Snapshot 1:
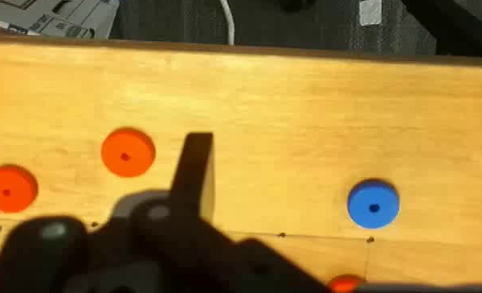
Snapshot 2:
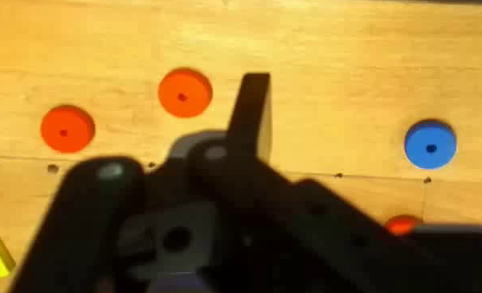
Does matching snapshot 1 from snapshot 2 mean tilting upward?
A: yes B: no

A

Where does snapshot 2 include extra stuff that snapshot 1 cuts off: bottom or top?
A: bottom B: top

A

